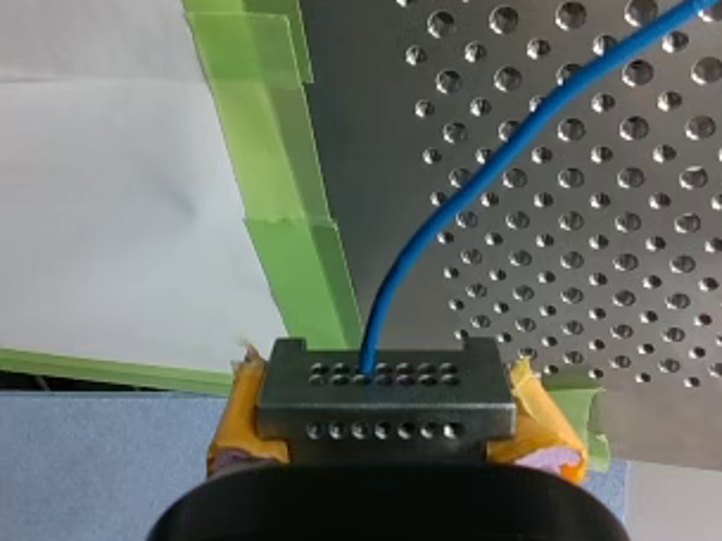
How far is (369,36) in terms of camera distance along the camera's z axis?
246 millimetres

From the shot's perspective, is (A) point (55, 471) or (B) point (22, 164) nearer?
(B) point (22, 164)

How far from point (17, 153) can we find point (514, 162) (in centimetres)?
24.0

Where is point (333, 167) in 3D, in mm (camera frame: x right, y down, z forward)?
(-11, -42, 290)

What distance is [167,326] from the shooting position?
41.3 centimetres

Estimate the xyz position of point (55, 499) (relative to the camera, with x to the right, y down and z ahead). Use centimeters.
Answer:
(-22.5, 16.9, 52.9)

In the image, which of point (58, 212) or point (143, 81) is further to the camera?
point (58, 212)

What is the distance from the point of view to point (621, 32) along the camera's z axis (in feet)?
0.723

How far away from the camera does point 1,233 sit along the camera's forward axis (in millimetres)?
403

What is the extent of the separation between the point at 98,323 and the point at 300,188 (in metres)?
0.197

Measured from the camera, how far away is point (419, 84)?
0.253 meters

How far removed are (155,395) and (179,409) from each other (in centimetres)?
1.8

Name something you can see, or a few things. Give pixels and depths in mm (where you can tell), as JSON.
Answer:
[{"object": "perforated metal end block", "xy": [383, 385]}, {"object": "perforated table", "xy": [697, 278], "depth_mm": 278}, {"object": "blue cable", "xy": [516, 143]}]

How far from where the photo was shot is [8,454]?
0.515 m

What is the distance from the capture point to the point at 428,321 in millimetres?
340

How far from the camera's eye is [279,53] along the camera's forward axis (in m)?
0.261

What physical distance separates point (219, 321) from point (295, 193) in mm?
117

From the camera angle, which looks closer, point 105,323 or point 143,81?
point 143,81
